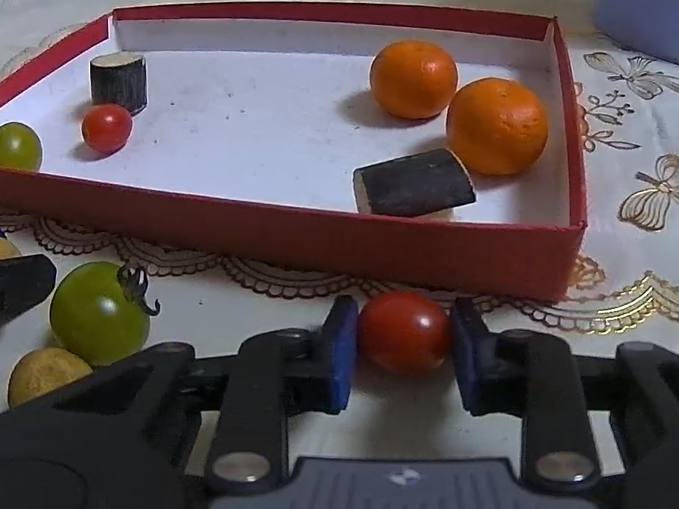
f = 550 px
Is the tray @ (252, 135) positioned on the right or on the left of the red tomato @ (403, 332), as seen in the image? Left
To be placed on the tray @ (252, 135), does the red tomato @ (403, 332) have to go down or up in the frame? Up
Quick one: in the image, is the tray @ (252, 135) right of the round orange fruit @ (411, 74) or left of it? Left
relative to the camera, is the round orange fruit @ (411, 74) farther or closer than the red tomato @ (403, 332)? Farther
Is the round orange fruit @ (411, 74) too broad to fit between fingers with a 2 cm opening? Yes
